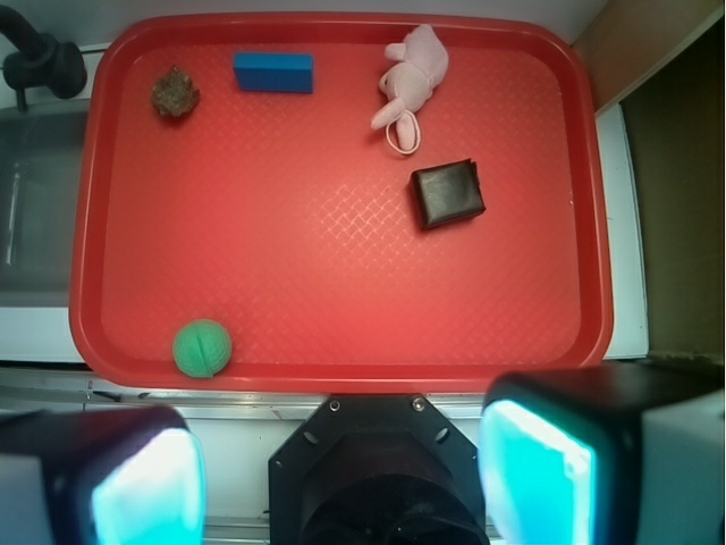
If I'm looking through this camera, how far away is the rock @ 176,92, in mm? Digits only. 305
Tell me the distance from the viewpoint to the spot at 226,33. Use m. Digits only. 0.328
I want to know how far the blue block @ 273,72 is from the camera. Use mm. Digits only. 307
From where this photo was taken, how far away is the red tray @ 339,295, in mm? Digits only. 313
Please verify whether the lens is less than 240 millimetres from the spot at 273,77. no
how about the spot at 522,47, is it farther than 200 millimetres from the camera yes
